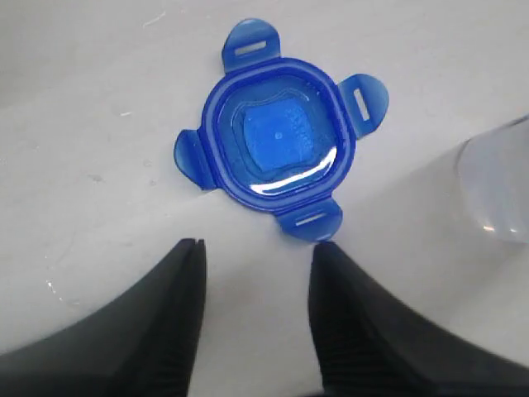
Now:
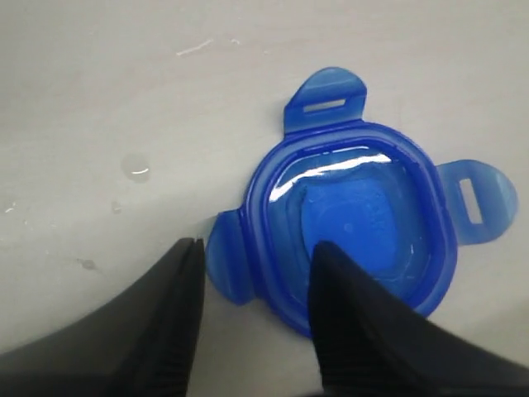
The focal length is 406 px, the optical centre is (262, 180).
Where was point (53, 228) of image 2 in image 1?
[68, 156]
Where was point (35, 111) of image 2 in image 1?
[44, 75]
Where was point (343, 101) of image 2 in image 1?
[264, 43]
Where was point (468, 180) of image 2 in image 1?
[358, 90]
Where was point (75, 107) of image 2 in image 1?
[72, 70]
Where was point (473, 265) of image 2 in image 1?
[372, 153]
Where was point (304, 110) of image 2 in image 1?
[236, 52]
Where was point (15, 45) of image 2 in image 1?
[22, 30]
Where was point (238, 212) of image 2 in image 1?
[197, 131]
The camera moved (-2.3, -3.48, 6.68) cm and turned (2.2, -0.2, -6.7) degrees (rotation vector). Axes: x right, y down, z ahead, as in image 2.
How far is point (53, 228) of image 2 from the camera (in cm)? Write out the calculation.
Same point in image 1: (68, 156)
Lens distortion: small
Corrected for the turn = (68, 156) rotated by (-2.2, 0.2, 6.7) degrees = (73, 149)
Disparity in y = 149 − 228 = -79 px
Pixels from centre = 149 − 180 = -31 px
Depth = (focal length × move down − pixels from centre × move ahead) ÷ disparity = (406 × (-3.48) − (-31) × 6.68) ÷ (-79) = (-1412.88 − (-207.08)) ÷ (-79) = -1205.8 ÷ (-79) = 15.3 cm
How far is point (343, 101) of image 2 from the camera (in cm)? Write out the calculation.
Same point in image 1: (264, 43)
Lens distortion: small
Corrected for the turn = (264, 43) rotated by (-2.2, 0.2, 6.7) degrees = (280, 61)
Disparity in x = 280 − 343 = -63 px
Pixels from centre = 280 − 262 = 18 px
Depth = (focal length × move right − pixels from centre × move ahead) ÷ disparity = (406 × (-2.3) − 18 × 6.68) ÷ (-63) = (-933.8 − 120.24) ÷ (-63) = -1054.04 ÷ (-63) = 16.7 cm
